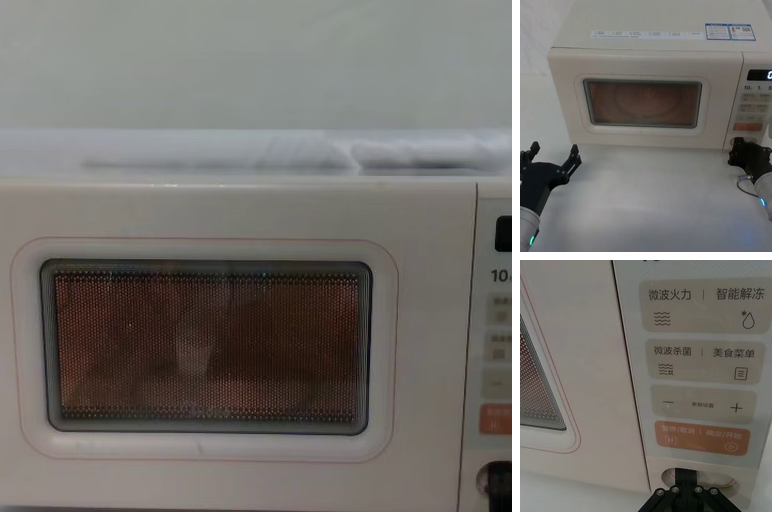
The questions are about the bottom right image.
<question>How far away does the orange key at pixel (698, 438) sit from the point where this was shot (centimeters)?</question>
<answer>13.9 centimeters.</answer>
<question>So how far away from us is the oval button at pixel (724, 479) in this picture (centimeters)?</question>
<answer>15.8 centimeters.</answer>
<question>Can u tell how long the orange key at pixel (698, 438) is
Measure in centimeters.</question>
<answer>6.0 centimeters.</answer>
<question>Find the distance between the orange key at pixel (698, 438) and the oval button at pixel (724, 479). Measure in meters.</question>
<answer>0.044 meters.</answer>
